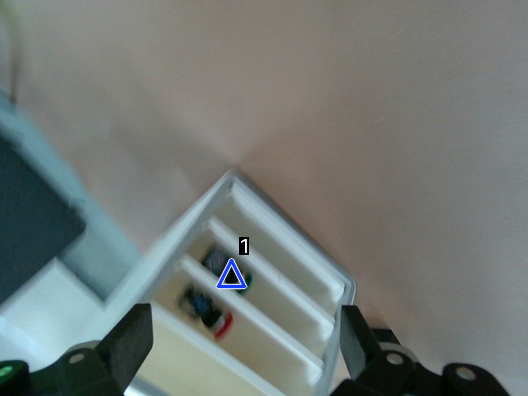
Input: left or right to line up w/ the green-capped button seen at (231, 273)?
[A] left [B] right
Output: [A] left
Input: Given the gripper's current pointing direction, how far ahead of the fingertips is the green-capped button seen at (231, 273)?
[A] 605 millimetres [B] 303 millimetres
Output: [B] 303 millimetres
